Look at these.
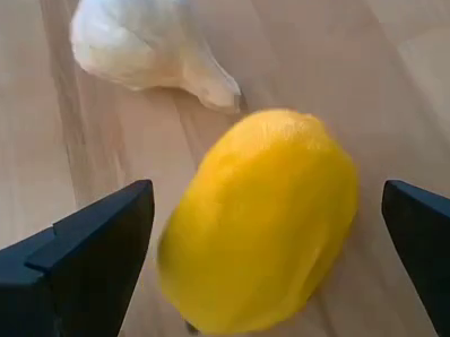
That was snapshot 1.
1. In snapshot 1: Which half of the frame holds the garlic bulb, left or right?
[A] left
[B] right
[A] left
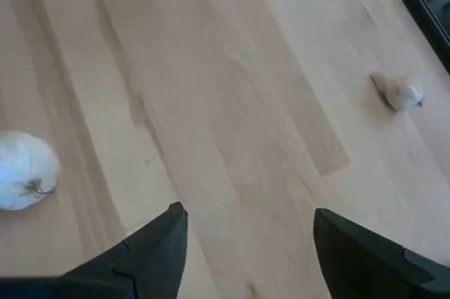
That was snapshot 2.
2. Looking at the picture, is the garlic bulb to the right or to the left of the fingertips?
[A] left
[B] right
[A] left
